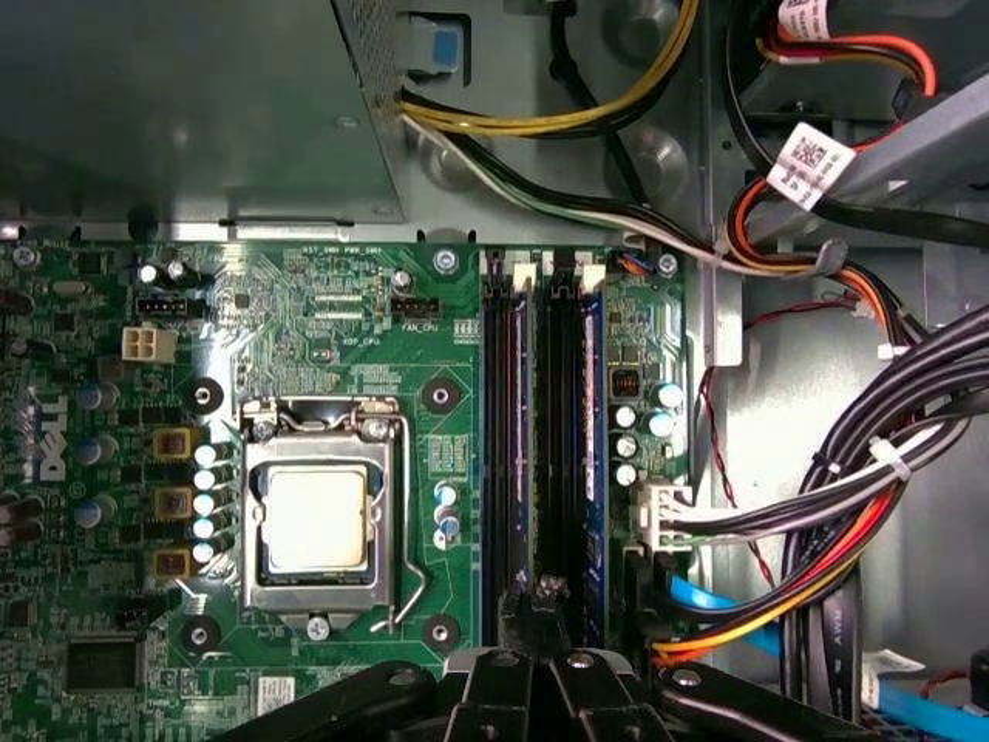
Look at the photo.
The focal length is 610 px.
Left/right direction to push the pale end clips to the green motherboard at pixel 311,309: left.
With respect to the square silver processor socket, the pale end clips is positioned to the right in the frame.
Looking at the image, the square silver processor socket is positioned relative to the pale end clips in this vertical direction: down.
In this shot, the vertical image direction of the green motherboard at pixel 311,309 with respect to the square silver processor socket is up.
